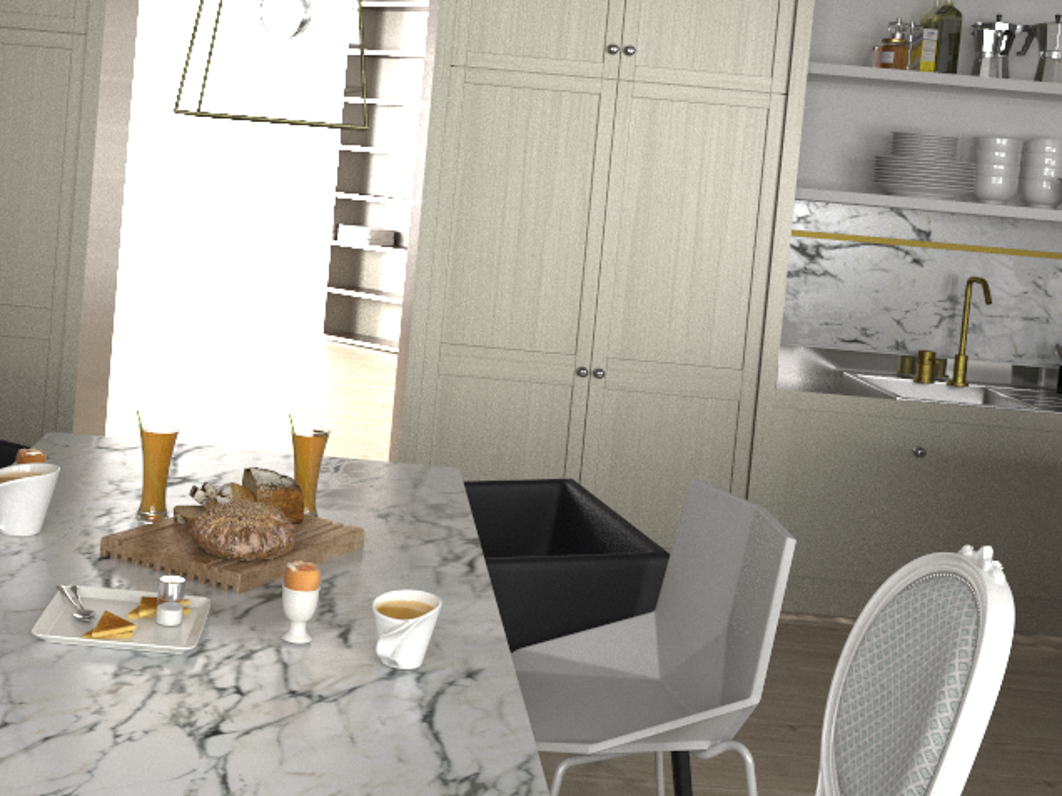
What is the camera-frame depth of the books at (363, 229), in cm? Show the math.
Opposite edges: (339, 234), (395, 230)
Physical size across the line of sight ≈ 35.3 cm
Apparent size = sqrt((395 - 339)^2 + (234 - 230)^2) = 56 px
Focal length ≈ 1480 px
Depth = focal length * physical size / apparent size = 1480 * 35.3 / 56 = 932.9 cm
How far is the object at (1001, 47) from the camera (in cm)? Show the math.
Opposite edges: (1001, 15), (1001, 78)
Physical size across the line of sight ≈ 19.5 cm
Apparent size = 78 - 15 = 63 px
Depth = focal length * physical size / apparent size = 1480 * 19.5 / 63 = 458.1 cm
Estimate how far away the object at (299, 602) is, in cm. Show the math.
Opposite edges: (303, 561), (295, 644)
Physical size across the line of sight ≈ 11.0 cm
Apparent size = sqrt((303 - 295)^2 + (644 - 561)^2) = 83 px
Depth = focal length * physical size / apparent size = 1480 * 11.0 / 83 = 196.1 cm
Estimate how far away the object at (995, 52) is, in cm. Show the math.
Opposite edges: (996, 20), (995, 78)
Physical size across the line of sight ≈ 17.3 cm
Apparent size = sqrt((996 - 995)^2 + (78 - 20)^2) = 58 px
Depth = focal length * physical size / apparent size = 1480 * 17.3 / 58 = 441.4 cm
